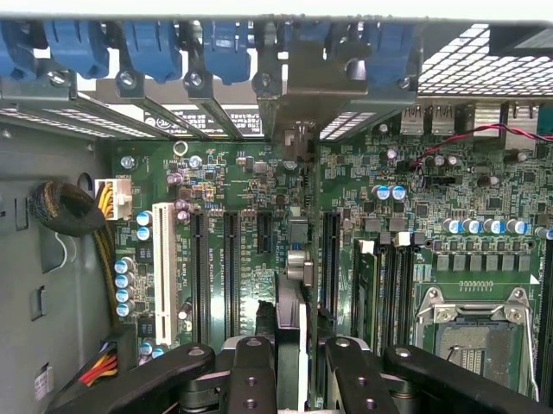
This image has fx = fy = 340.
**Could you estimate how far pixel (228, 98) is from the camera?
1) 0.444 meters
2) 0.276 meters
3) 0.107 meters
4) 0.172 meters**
3

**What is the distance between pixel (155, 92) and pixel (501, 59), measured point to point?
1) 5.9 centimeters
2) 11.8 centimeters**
2

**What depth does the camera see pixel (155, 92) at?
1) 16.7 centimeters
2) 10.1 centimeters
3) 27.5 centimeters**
2

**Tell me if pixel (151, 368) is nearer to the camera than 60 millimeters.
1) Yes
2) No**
2

